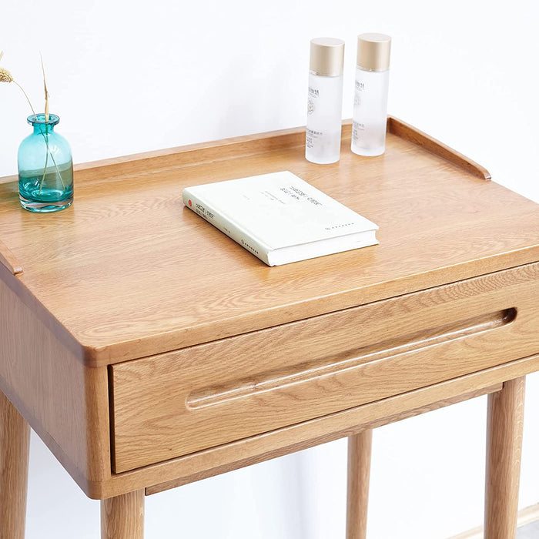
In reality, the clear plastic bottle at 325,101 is 0.04 m wide.
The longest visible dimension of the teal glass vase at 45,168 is 0.11 m.
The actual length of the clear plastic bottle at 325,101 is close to 0.15 m.
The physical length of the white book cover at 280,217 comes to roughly 0.21 m.
